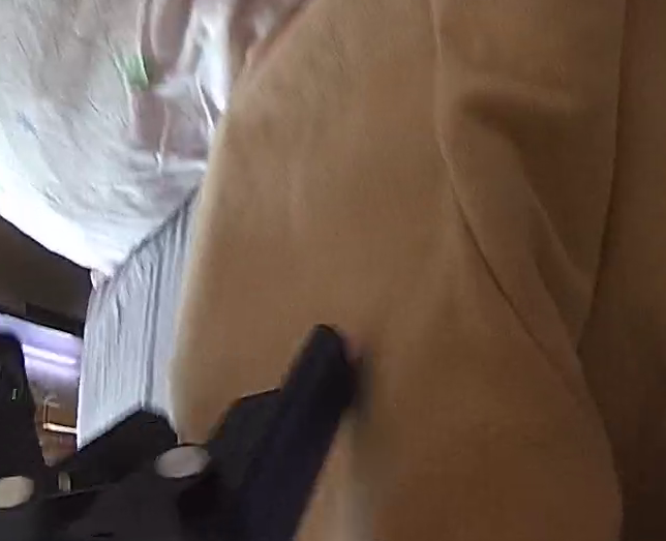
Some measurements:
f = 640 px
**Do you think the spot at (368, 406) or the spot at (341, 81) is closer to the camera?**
The spot at (368, 406)

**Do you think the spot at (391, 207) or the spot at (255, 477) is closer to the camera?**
The spot at (255, 477)

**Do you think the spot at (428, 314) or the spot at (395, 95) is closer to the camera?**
The spot at (428, 314)

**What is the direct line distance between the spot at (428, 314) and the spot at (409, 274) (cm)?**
1.0 centimeters

